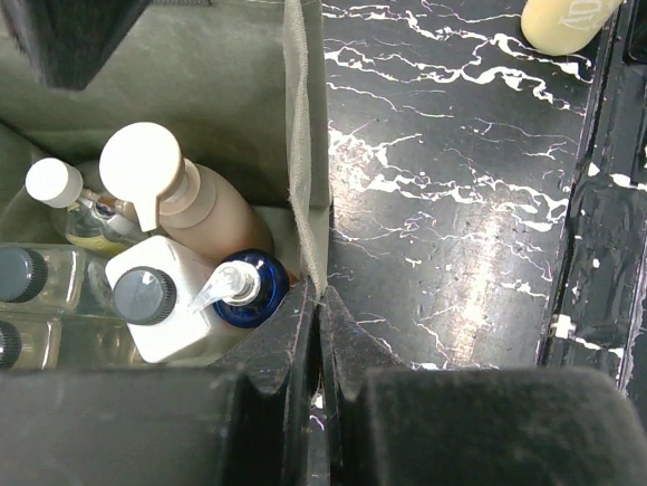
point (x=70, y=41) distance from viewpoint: 0.087 m
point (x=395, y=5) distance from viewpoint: 0.489 m
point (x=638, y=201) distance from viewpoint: 0.425 m
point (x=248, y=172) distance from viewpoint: 0.367 m
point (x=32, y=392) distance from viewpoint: 0.033 m
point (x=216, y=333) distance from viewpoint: 0.290 m
